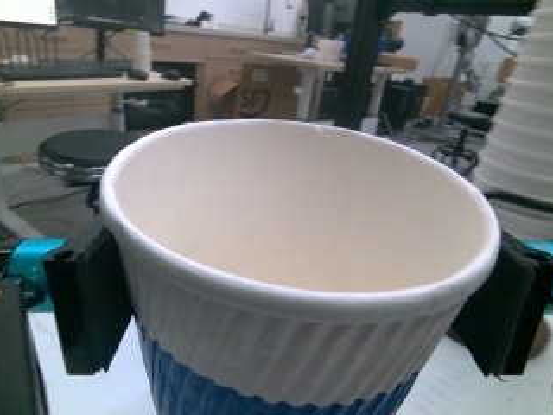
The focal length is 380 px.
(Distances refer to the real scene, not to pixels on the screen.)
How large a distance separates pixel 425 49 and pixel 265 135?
478.5 cm

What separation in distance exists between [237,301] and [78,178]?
1.020m

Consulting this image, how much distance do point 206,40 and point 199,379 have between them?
2.903 m

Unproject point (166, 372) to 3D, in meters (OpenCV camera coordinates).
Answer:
(-0.020, 0.030, 0.067)

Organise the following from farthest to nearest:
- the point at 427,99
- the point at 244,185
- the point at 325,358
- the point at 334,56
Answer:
the point at 427,99 > the point at 334,56 > the point at 244,185 > the point at 325,358

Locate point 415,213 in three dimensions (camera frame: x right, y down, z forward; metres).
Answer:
(0.031, 0.001, 0.086)

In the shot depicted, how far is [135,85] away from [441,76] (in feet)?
12.712

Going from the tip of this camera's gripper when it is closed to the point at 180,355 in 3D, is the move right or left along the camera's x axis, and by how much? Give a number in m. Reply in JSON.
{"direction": "left", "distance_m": 0.017}

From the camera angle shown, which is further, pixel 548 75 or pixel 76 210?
pixel 76 210

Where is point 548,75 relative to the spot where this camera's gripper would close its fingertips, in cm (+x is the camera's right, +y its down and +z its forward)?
(17.7, -9.4, 14.4)

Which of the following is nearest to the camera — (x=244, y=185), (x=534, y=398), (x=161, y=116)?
(x=244, y=185)

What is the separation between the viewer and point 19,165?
2030mm

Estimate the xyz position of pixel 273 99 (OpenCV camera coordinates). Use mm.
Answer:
(-23, -767, 2671)

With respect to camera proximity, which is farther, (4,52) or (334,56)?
(334,56)

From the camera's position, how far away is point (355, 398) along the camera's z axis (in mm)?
62

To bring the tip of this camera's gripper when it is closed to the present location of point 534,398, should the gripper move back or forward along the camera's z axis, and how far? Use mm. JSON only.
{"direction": "forward", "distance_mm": 167}

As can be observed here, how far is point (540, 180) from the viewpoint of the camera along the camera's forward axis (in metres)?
0.271

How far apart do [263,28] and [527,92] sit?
362.4 cm

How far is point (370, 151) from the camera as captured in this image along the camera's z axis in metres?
0.095

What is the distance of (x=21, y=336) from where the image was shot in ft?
0.170

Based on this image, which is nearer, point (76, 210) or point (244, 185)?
point (244, 185)

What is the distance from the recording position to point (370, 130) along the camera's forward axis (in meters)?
2.741

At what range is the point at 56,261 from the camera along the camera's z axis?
0.210 feet

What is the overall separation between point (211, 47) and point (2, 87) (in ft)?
6.211

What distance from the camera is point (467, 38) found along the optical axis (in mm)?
3708

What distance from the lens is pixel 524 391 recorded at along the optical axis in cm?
28.5

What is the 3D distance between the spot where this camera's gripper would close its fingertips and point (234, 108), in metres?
2.619
